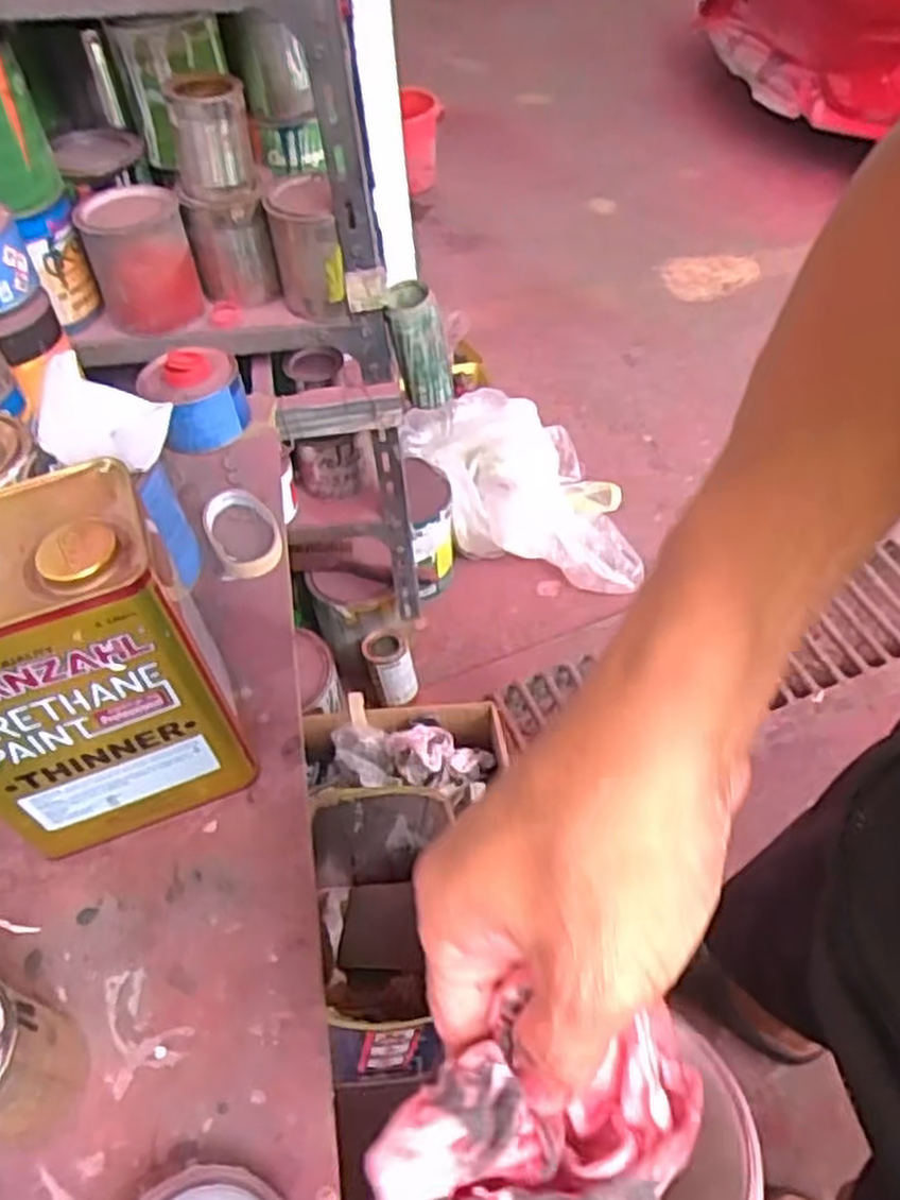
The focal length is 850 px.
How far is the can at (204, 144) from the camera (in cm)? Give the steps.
Opposite edges: (201, 73), (222, 197)
Physical size ≈ 12.5 cm
Apparent size = √((222 − 201)² + (197 − 73)²) = 126 px
Depth = focal length × physical size / apparent size = 850 × 12.5 / 126 = 84.3 cm
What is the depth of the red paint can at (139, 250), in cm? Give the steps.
Opposite edges: (119, 187), (160, 334)
Physical size ≈ 15.8 cm
Apparent size = √((160 − 119)² + (334 − 187)²) = 153 px
Depth = focal length × physical size / apparent size = 850 × 15.8 / 153 = 87.8 cm
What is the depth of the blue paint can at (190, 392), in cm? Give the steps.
Opposite edges: (137, 392), (245, 392)
Physical size ≈ 11.1 cm
Apparent size = 245 − 137 = 108 px
Depth = focal length × physical size / apparent size = 850 × 11.1 / 108 = 87.4 cm
